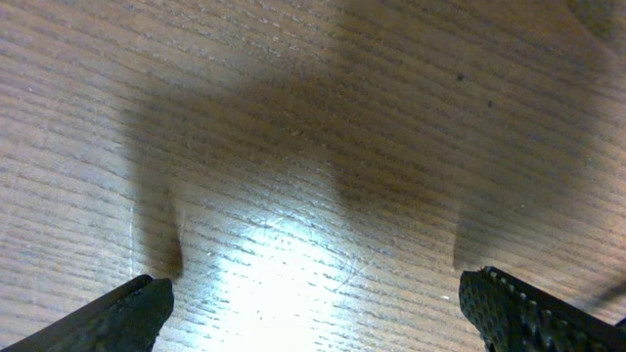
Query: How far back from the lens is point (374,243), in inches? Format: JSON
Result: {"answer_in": 4.0}
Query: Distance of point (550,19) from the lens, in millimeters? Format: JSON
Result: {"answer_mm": 84}
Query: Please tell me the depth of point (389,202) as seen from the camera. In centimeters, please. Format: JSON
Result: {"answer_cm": 9.8}
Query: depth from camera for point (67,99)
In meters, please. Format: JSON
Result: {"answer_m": 0.084}
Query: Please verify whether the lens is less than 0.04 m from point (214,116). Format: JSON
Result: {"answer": false}
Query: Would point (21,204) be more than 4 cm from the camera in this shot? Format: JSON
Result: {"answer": true}
